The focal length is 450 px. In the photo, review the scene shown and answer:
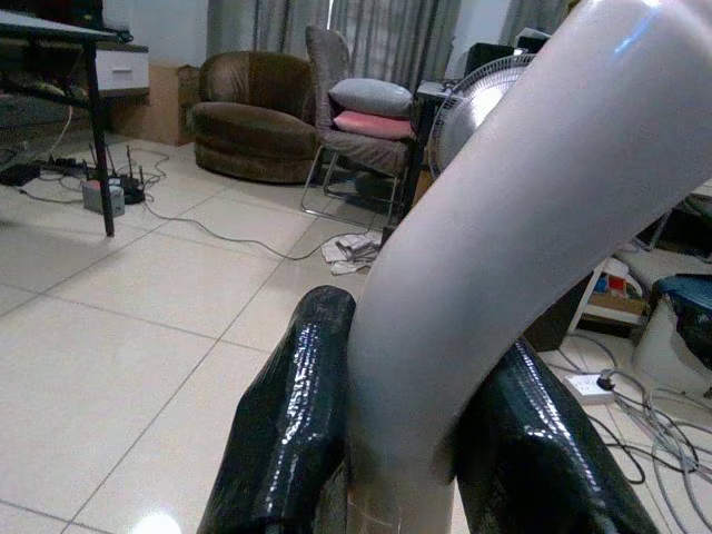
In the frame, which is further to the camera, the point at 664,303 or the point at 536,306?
the point at 664,303

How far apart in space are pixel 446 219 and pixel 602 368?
144.5 centimetres

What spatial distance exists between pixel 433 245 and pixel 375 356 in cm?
1.8

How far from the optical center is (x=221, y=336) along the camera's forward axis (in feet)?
3.723

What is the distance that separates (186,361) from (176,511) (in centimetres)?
35.5

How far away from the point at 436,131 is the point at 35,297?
44.21 inches

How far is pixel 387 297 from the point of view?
6.4 centimetres

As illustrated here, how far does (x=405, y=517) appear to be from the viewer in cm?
7.9

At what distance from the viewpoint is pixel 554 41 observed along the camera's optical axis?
2.54 inches

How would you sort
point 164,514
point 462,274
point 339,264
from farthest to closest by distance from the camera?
point 339,264, point 164,514, point 462,274

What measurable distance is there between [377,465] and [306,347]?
2.3 centimetres

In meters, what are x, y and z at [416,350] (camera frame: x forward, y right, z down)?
(0.061, 0.008, 0.012)

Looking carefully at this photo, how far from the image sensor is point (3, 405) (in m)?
0.869

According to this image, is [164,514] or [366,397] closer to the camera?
[366,397]

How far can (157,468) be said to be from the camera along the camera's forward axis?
81.0 cm

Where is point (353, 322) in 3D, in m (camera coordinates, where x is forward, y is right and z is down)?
(0.073, -0.001, 0.010)

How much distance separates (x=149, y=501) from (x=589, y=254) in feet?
2.952

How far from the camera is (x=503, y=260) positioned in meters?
0.058

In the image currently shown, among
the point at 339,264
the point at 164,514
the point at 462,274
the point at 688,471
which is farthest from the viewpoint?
the point at 339,264

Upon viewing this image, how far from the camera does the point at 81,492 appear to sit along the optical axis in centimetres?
75.9

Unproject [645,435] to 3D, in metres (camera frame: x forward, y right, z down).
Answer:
(1.082, 0.702, 0.418)

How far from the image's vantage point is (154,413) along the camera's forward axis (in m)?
0.906

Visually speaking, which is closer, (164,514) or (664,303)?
(164,514)
